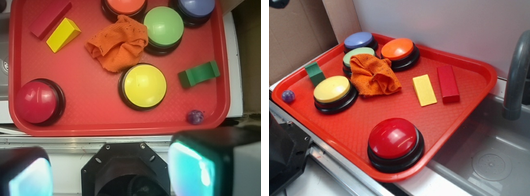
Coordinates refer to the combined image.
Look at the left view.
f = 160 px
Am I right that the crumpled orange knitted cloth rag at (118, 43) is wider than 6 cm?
Yes.
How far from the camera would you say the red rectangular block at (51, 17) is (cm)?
The red rectangular block at (51, 17) sits about 28.3 cm away.
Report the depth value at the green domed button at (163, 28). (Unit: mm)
About 262 mm.
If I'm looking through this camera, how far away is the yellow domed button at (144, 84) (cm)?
Roughly 25.9 cm.
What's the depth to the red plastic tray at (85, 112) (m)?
Somewhere near 0.288 m.
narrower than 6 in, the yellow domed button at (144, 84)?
Yes.
